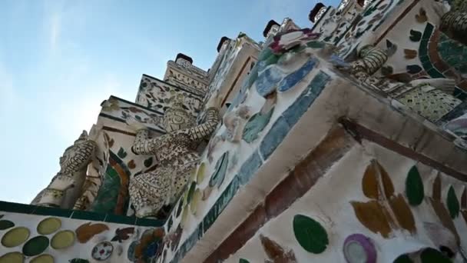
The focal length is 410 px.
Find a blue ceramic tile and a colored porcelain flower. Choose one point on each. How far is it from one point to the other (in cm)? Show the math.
Blue ceramic tile: pixel (306, 98), depth ≈ 114.6 cm
Colored porcelain flower: pixel (292, 40), depth ≈ 140.6 cm
Offset across the image ≈ 22.2 cm
Depth offset = 140.6 − 114.6 = 26.0 cm
Distance = √(offset across the image² + depth offset²) = √(22.2² + 26.0²) = 34.2 cm
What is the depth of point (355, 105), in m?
1.111
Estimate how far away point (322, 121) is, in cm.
112.3
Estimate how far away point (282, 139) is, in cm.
117.2
